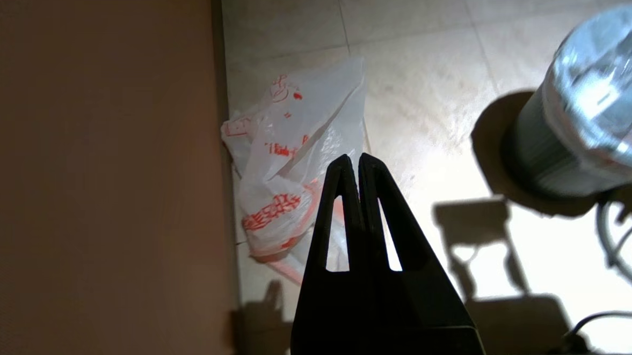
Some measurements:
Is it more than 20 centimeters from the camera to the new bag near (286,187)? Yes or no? Yes.
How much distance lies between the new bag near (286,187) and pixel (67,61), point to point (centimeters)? 29.1 centimeters.
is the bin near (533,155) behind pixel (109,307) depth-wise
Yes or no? Yes.
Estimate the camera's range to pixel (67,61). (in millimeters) 325 millimeters.
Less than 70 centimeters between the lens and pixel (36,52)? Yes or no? Yes.
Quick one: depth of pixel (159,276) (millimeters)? 424 millimeters.
